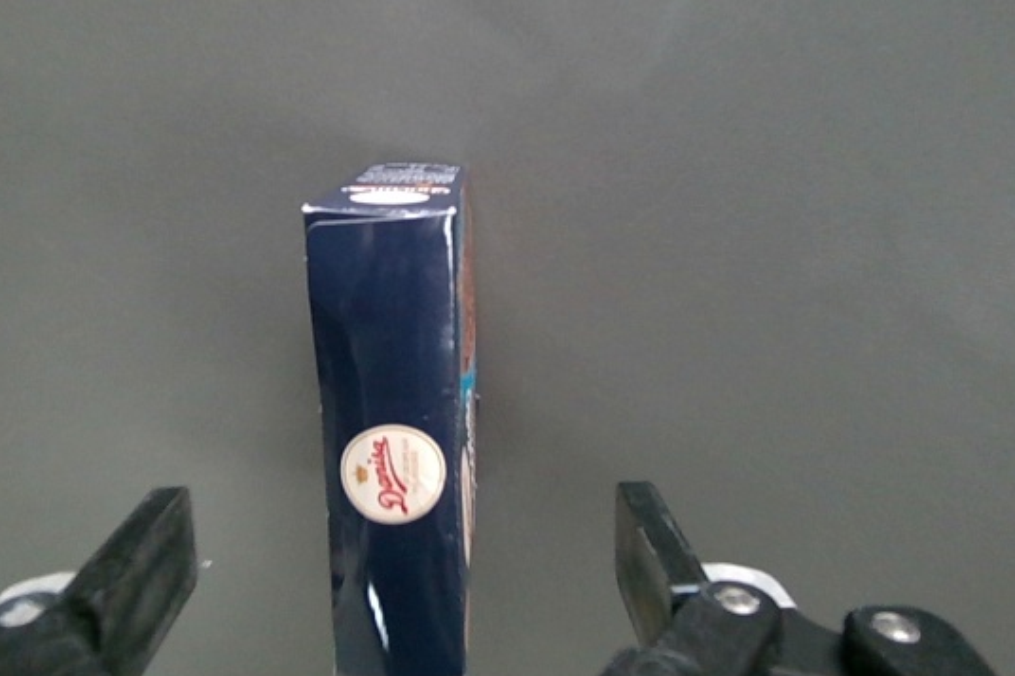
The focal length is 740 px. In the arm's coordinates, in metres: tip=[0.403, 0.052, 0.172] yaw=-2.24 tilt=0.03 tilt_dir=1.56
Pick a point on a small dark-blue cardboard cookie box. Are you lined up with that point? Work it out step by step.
Small dark-blue cardboard cookie box: at (394, 423)
Where the gripper would land: (407, 431)
Offset right in the picture ≈ -0.003 m
Offset up in the picture ≈ 0.003 m
Picture right, in the arm's axes = (cos(yaw), sin(yaw)) = (cos(-2.24), sin(-2.24)) = (-0.620, -0.784)
Picture up, in the arm's axes = (-sin(yaw), cos(yaw)) = (0.784, -0.620)
Move = offset right * picture right + offset up * picture up = -0.003 * (-0.620, -0.784) + 0.003 * (0.784, -0.620) = (0.004, 0.000) m
New position = tip + move = (0.403, 0.052) + (0.004, 0.000) = (0.407, 0.052) m
Length of the move = sqrt(0.004^2 + 0.000^2) = 0.004 m
Lined up (within 0.02 m)? 0.004 < 0.02, so yes
